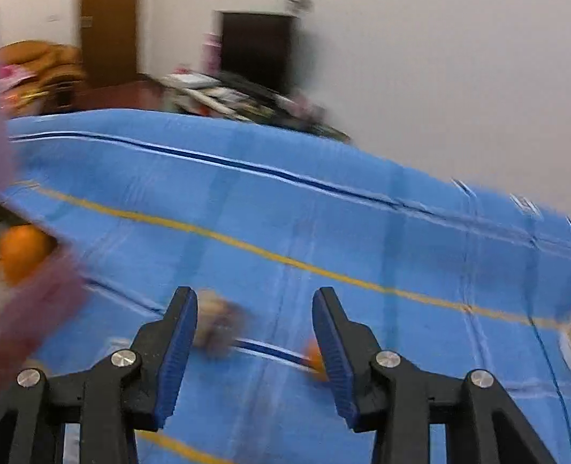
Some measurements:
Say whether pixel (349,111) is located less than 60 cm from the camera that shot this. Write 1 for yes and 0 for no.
0
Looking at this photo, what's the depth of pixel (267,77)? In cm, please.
165.8
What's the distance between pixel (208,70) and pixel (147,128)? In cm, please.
212.3
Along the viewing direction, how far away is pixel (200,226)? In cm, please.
26.1
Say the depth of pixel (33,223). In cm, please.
18.1
